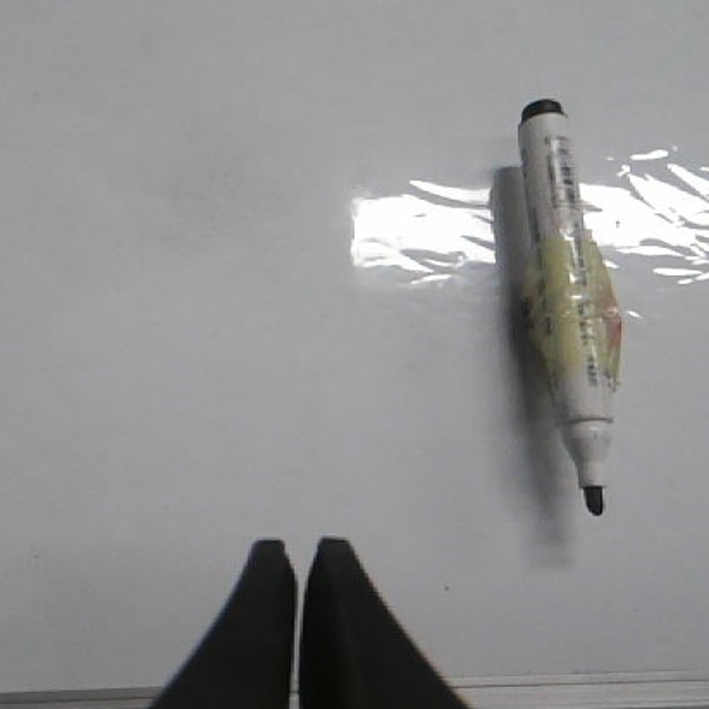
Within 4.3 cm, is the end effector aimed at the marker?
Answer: No.
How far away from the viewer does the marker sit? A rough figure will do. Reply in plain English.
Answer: I'd estimate 25 cm.
